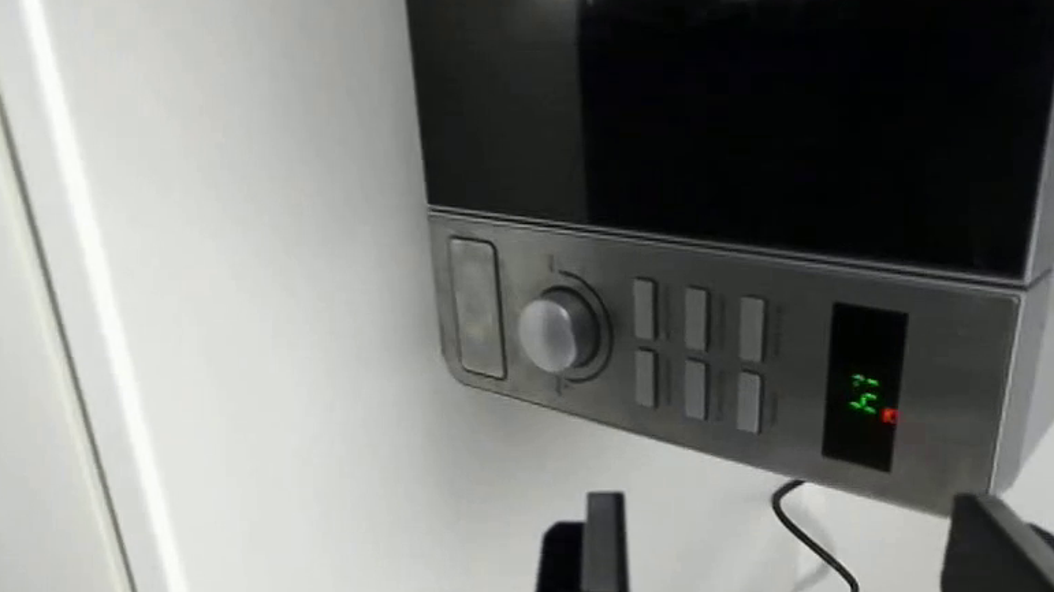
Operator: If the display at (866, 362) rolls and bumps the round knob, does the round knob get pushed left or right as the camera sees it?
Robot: Left.
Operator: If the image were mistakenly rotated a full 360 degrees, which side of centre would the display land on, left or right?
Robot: Right.
